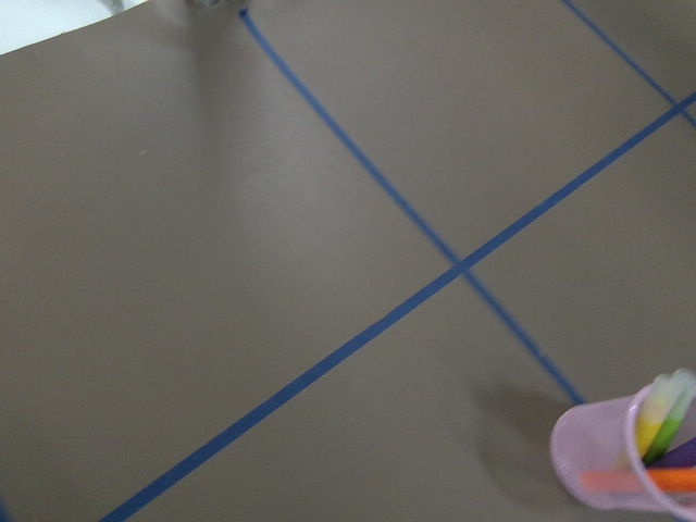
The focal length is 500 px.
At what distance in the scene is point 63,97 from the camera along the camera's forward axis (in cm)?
45.3

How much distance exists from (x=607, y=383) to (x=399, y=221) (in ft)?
0.75

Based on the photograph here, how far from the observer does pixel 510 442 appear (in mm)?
407

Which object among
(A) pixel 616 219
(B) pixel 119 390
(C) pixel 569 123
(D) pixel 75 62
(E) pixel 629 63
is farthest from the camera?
(E) pixel 629 63

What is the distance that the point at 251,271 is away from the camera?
1.391ft

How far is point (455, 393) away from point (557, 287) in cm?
14.3

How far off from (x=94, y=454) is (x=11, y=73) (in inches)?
13.55

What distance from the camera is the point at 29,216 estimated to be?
411mm

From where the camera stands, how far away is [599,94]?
0.56 metres

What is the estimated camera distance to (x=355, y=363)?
0.41 m

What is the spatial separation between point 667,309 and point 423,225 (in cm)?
24.4

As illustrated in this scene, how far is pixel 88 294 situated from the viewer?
39.7 centimetres

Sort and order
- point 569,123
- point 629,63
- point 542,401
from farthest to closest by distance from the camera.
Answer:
point 629,63 > point 569,123 > point 542,401

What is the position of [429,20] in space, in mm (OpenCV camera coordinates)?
(90, -269, 558)

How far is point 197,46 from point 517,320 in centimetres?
40.1

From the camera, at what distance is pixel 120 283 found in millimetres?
403

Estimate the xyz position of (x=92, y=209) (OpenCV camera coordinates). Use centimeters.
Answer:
(-21.3, -4.5, 42.1)

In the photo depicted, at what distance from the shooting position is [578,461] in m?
0.39

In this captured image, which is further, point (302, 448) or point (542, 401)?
point (542, 401)

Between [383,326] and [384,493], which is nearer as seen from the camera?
[384,493]

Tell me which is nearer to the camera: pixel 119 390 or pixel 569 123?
pixel 119 390

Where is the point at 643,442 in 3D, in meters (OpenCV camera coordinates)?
(0.203, 0.123, 0.346)

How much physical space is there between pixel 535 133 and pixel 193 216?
1.161 feet
